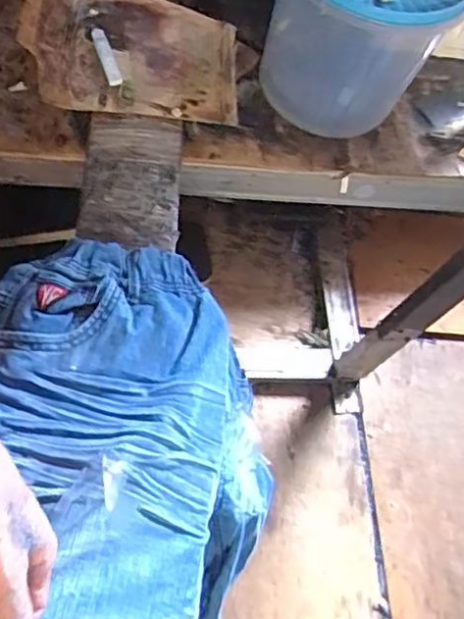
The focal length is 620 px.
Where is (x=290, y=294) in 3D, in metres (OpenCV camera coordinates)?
(0.139, -0.041, 1.543)

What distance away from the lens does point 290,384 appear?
147.3 cm

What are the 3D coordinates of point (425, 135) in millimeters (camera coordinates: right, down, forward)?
(232, -213, 760)

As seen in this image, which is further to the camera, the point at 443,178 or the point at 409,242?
the point at 409,242

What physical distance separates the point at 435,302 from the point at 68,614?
868 mm

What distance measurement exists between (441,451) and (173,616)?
118.3cm

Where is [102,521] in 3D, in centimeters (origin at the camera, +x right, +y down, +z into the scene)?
(-9.5, 15.1, 46.2)

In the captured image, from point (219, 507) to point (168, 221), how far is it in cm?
25.6

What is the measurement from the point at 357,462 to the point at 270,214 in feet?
2.03

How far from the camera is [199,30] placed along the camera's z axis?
669mm

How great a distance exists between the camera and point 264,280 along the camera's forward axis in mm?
1548

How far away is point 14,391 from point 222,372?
0.17m

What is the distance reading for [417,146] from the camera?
2.465ft

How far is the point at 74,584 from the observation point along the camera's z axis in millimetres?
444

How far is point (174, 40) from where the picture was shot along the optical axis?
654 mm

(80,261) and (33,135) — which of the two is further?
(33,135)

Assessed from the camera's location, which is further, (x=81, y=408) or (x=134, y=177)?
(x=134, y=177)

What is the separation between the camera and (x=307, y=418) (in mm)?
1466

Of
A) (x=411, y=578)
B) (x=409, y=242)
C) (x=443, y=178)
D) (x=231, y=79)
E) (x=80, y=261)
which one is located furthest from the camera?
(x=409, y=242)

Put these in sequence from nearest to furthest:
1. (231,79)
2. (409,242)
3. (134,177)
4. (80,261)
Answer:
(80,261)
(134,177)
(231,79)
(409,242)

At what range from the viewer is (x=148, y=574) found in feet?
1.54

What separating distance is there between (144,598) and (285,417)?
3.300 ft

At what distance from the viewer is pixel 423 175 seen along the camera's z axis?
2.436ft
